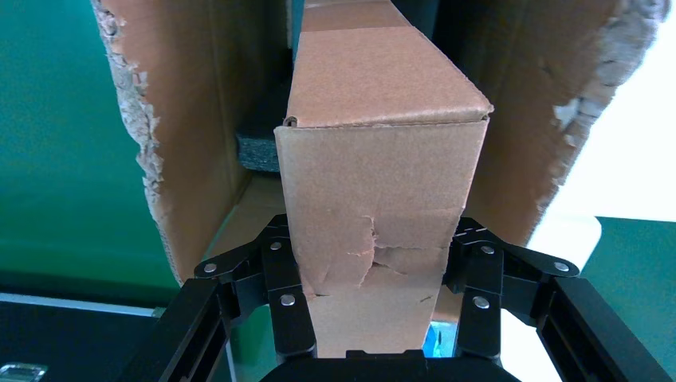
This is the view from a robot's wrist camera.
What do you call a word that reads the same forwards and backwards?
A word that reads the same in both directions is called a palindrome.
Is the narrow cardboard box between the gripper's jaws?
Yes, the narrow cardboard box is between the jaws.
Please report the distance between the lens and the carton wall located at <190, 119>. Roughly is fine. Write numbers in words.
Two hundred ninety-five millimetres
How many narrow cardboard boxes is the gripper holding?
The gripper is holding one narrow cardboard box.
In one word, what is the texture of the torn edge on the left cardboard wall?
Ragged
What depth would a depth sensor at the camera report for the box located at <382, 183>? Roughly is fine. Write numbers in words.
One hundred five millimetres
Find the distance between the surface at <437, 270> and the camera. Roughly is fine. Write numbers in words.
One hundred twenty-six millimetres
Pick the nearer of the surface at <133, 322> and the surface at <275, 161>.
The surface at <275, 161>
